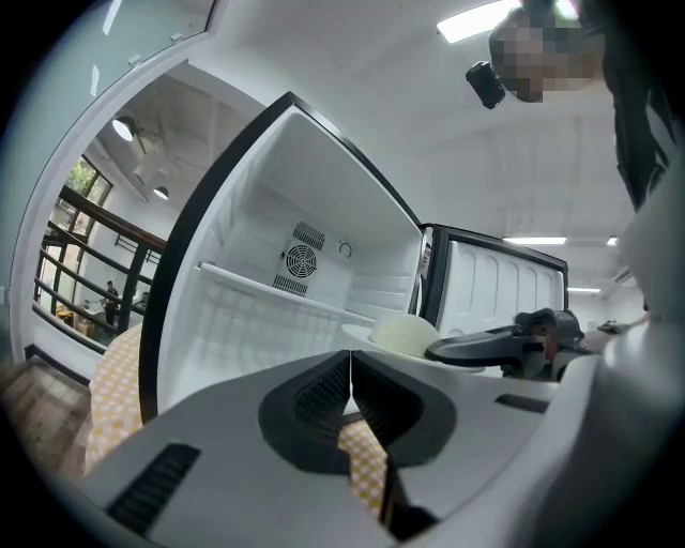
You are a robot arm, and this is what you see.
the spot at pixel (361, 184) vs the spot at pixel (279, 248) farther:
The spot at pixel (279, 248)
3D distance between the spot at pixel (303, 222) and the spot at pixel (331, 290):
20.1 centimetres
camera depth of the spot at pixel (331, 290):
45.4 centimetres
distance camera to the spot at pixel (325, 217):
40.7 centimetres
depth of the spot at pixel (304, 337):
40.5 centimetres
